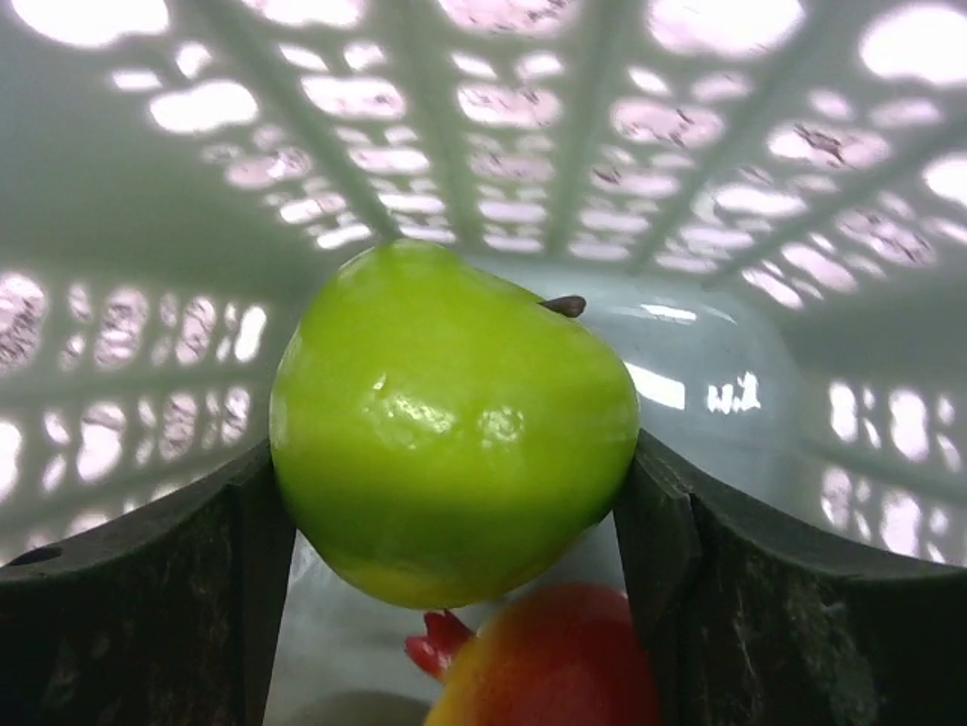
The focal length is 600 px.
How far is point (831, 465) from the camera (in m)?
0.18
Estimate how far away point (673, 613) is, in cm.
9.9
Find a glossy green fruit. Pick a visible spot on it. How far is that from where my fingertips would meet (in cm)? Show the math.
Where the fingertips would meet: at (459, 439), depth: about 14.9 cm
Glossy green fruit: at (454, 424), depth: about 9.9 cm
Forward = object depth - fingertip depth = 9.9 - 14.9 = -5.0 cm
Right of the fingertips: about 0.1 cm
Down from the fingertips: about -0.9 cm
Total distance = sqrt(forward^2 + right^2 + down^2) = sqrt((-5.0)^2 + 0.1^2 + (-0.9)^2) = 5.1 cm
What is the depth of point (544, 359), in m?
0.11
